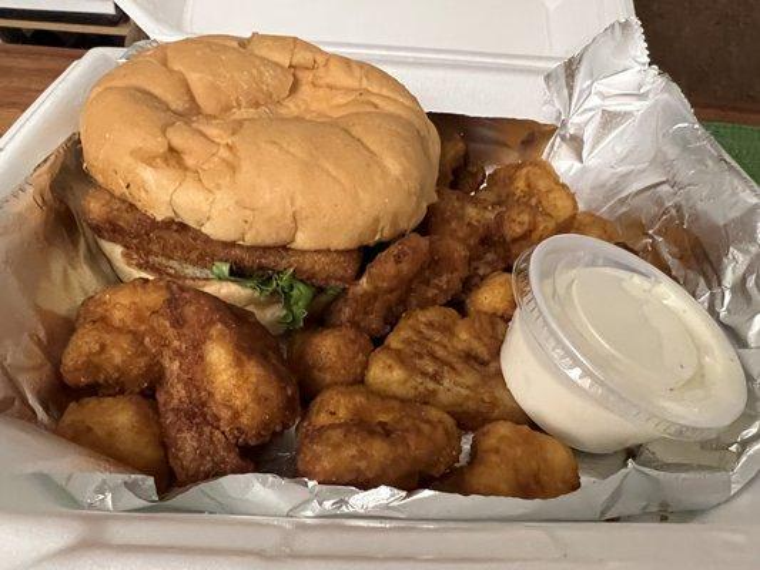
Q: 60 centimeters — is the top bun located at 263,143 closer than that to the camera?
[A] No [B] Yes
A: [B] Yes
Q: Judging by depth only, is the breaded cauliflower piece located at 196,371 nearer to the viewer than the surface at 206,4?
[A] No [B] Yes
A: [B] Yes
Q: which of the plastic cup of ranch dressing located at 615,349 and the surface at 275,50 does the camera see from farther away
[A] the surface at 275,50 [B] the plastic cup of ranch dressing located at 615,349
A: [A] the surface at 275,50
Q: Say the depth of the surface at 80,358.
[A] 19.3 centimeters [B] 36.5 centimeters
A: [B] 36.5 centimeters
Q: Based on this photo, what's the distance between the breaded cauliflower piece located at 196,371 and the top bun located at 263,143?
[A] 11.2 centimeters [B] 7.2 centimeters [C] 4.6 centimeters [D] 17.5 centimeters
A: [B] 7.2 centimeters
